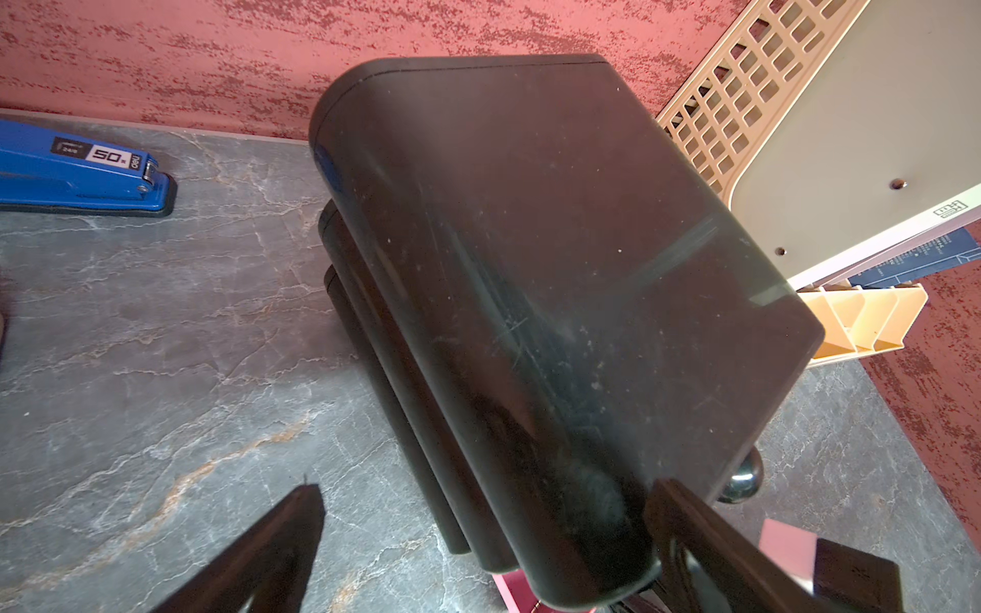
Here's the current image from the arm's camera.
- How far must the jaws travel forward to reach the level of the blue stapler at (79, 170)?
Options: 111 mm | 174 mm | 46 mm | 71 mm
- 174 mm
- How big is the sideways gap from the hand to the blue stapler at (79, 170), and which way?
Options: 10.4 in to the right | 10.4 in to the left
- 10.4 in to the left
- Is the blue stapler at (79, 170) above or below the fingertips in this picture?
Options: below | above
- above
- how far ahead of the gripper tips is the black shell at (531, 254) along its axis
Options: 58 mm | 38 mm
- 58 mm
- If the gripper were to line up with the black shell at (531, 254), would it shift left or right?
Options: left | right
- right
